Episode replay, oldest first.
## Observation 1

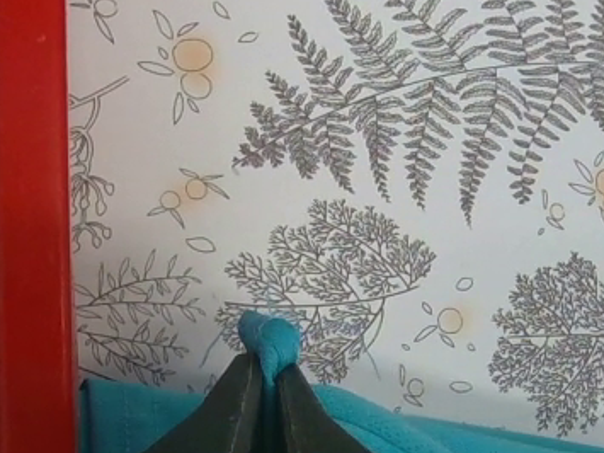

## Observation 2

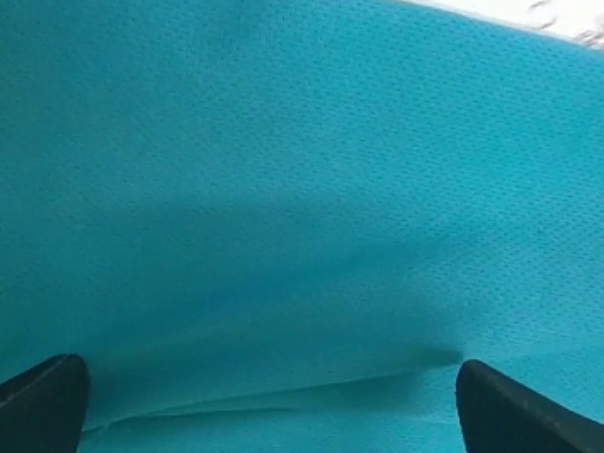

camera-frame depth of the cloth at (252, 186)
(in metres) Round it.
roughly 0.15 metres
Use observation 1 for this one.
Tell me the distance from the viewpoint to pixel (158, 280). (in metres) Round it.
roughly 0.20 metres
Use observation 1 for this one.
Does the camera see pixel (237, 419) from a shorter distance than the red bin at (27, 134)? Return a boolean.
true
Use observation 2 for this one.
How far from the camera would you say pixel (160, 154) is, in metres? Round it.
roughly 0.14 metres
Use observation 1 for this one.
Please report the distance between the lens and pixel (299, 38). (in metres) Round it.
roughly 0.23 metres
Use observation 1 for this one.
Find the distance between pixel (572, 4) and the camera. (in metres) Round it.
roughly 0.26 metres
